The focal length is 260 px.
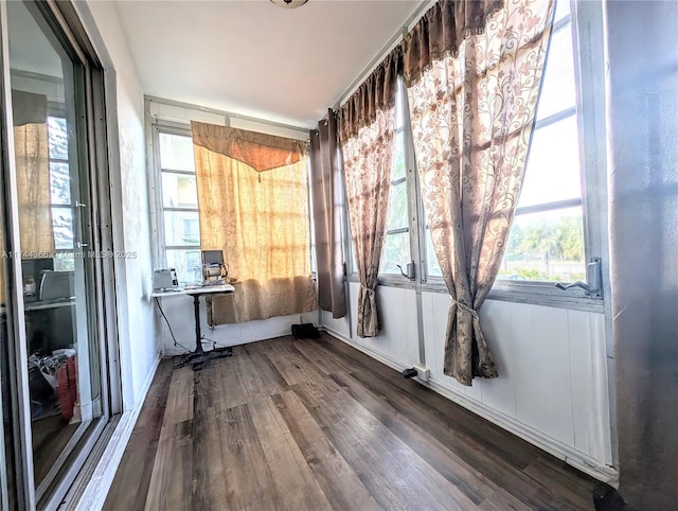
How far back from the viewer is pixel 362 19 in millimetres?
1948

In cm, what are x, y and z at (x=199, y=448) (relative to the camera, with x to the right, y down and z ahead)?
(-77, 107, 144)

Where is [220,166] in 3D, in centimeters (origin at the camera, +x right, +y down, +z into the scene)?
(-139, -104, 304)

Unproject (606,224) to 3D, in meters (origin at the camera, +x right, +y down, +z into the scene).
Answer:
(1.10, -0.13, 1.07)

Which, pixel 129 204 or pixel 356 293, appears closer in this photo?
pixel 129 204

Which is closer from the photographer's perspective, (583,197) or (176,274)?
(583,197)

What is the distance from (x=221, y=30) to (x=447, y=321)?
8.87 ft

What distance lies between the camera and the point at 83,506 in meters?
1.03

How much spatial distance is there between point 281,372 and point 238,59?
2831 millimetres

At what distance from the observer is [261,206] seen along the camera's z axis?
10.7 feet

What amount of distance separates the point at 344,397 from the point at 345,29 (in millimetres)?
2820

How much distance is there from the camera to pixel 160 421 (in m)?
1.70

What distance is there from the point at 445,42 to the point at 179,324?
3.50 m

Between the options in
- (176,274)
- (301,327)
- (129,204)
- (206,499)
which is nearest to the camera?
(206,499)

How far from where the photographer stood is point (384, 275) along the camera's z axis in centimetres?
242

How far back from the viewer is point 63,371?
1283 mm

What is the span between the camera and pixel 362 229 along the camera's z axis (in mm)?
2529

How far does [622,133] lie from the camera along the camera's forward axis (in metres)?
0.90

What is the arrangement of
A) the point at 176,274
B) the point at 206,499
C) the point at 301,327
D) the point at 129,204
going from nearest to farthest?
the point at 206,499 < the point at 129,204 < the point at 176,274 < the point at 301,327

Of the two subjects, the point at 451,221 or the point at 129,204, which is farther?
the point at 129,204

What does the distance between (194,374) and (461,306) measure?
2394 mm

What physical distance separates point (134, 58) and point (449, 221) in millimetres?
2981

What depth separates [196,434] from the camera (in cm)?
157
